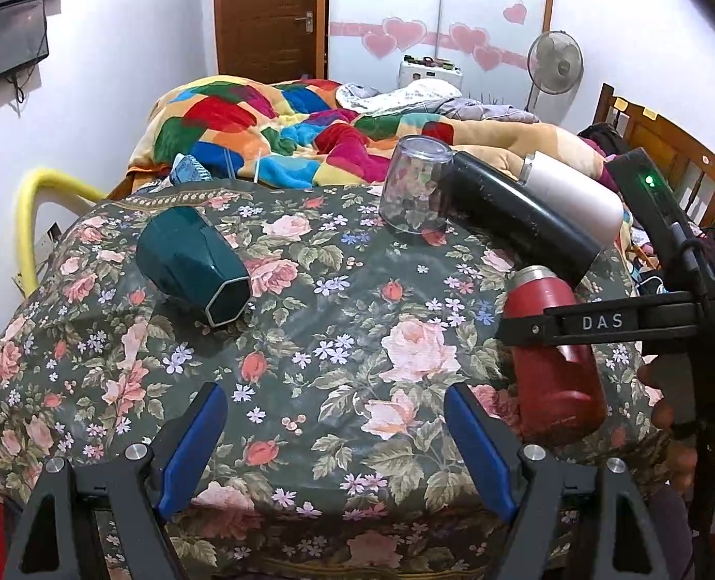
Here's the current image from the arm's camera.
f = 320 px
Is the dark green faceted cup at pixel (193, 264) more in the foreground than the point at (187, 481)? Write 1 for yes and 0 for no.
0

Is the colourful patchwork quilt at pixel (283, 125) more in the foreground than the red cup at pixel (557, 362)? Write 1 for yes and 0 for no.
0

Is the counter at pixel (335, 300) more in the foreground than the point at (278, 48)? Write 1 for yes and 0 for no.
1

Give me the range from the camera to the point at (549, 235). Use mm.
260

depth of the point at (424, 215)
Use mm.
306

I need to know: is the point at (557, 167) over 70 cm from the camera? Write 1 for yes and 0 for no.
0

